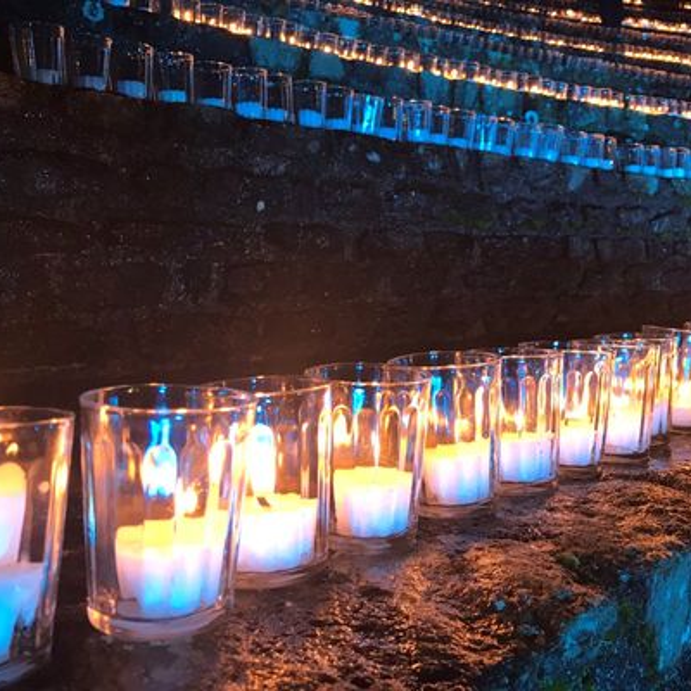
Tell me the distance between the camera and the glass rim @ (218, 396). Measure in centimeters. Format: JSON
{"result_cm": 45.8}
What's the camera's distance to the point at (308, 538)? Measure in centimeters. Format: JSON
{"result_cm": 47.6}
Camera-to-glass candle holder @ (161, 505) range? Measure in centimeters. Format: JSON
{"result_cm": 42.1}
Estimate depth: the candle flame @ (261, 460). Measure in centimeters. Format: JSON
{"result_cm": 47.2}
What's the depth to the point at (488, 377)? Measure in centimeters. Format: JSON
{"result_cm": 56.3}
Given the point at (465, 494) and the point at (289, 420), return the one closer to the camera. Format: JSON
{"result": "point at (289, 420)"}
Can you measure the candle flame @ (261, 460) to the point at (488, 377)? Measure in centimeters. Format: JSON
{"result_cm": 13.3}
